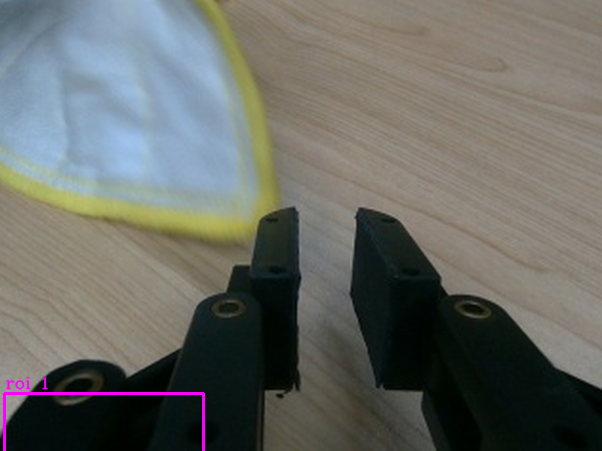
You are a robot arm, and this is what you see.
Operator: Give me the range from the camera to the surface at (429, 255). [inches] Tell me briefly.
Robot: It's 5.6 inches away.
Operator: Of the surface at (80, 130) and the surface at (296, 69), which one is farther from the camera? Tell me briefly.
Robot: The surface at (296, 69), by depth.
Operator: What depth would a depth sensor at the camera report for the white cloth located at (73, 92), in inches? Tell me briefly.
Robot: Estimated at 6.7 inches.
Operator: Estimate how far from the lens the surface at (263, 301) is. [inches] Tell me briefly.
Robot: Estimated at 3.0 inches.
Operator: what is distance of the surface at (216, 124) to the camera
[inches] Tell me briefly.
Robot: The camera is 6.4 inches from the surface at (216, 124).
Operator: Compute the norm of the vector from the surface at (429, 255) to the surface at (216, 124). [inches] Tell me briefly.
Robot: It's about 3.7 inches.
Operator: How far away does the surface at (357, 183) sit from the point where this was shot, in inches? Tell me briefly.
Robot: That's 6.2 inches.
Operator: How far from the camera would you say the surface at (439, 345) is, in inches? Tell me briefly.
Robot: It's roughly 2.8 inches from the lens.
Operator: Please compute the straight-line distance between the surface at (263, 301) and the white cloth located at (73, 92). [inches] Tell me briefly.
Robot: The distance is about 5.8 inches.
